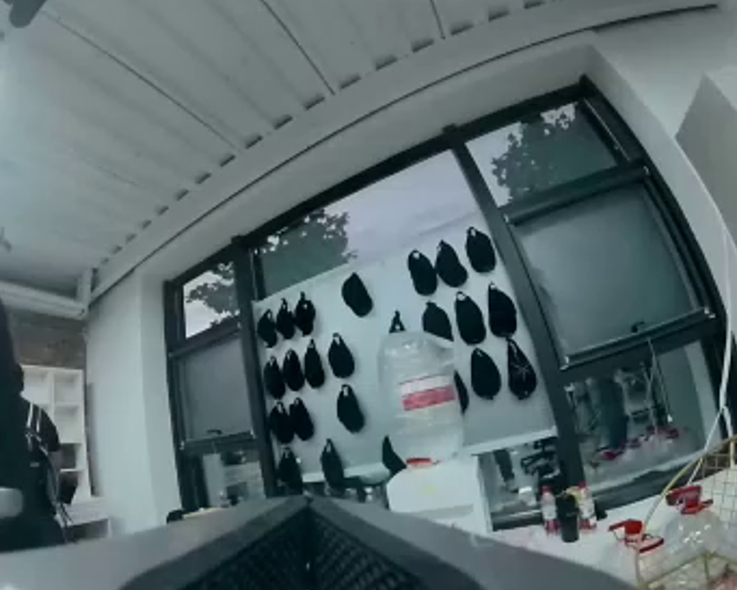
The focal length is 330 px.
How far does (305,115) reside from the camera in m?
1.97

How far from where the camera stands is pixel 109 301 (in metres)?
2.60

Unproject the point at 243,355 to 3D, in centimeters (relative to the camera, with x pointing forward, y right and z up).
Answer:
(208.5, -84.4, -40.1)

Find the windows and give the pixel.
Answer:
[591, 271]

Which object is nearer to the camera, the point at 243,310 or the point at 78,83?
the point at 78,83

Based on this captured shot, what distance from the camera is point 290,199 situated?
2250 millimetres

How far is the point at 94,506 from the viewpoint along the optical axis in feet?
5.63

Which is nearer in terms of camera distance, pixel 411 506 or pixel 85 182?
pixel 411 506

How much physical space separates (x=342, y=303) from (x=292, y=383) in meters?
0.60

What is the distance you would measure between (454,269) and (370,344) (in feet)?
2.06

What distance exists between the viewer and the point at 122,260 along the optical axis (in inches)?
97.53

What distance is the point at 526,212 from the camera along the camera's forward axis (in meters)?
1.67

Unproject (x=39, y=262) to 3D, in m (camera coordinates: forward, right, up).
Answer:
(2.170, -2.985, 0.412)

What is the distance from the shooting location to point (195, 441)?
211.2 centimetres

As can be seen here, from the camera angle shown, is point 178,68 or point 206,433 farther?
point 206,433

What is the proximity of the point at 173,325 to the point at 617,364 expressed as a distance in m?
3.11

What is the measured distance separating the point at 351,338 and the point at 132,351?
187.0cm

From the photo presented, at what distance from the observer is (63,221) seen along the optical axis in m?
1.95
